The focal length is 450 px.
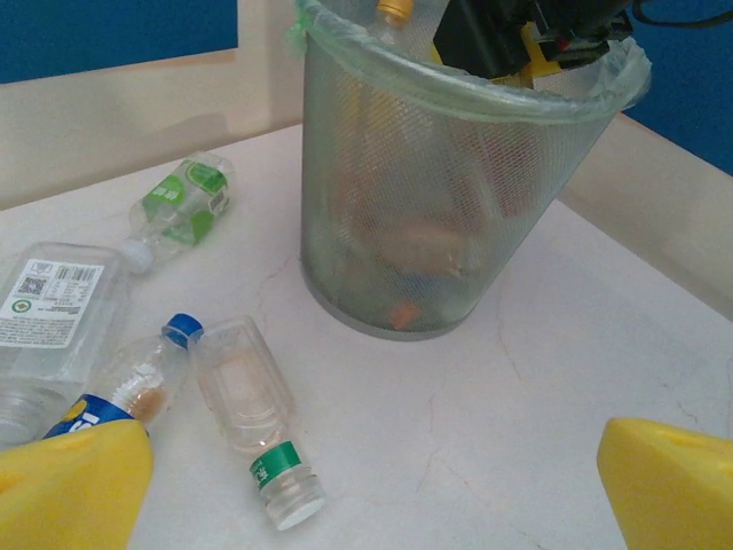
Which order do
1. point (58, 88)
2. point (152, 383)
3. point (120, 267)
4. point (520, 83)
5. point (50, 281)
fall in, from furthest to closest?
point (58, 88) > point (120, 267) > point (50, 281) > point (152, 383) > point (520, 83)

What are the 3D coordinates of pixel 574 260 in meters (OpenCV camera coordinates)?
(0.277, -0.018, 0.601)

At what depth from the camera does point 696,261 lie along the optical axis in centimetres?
64.4

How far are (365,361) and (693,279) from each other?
21.01 inches

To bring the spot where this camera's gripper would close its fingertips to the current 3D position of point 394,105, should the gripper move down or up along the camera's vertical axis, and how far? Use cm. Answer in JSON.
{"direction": "up", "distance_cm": 12.7}

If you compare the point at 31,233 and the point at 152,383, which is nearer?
the point at 152,383

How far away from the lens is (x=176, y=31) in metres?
0.484

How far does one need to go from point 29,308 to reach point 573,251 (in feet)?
2.003

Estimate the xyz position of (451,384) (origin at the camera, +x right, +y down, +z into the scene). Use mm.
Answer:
(82, 107, 439)

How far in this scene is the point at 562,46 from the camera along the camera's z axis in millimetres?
268

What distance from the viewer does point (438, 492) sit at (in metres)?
0.369

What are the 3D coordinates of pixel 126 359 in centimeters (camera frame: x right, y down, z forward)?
(-18.5, 6.5, 34.5)

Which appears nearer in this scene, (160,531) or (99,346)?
(160,531)

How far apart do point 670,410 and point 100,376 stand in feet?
1.771

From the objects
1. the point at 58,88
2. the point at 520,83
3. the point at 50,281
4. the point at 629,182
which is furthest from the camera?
the point at 629,182

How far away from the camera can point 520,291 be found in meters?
0.543

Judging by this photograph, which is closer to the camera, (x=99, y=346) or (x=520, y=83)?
(x=520, y=83)

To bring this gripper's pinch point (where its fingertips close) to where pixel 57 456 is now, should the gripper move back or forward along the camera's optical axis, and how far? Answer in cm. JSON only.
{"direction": "back", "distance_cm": 1.9}

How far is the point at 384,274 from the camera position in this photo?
36.5 cm

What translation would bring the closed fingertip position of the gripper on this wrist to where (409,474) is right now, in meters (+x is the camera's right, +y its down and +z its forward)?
(0.034, 0.132, 0.281)

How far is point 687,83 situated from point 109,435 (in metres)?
0.721

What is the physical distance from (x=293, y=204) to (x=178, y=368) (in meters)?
0.264

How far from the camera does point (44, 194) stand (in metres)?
0.502

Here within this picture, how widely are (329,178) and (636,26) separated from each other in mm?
527

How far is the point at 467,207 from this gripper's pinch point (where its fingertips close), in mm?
222

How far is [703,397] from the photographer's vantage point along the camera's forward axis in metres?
0.488

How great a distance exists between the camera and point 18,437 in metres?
0.312
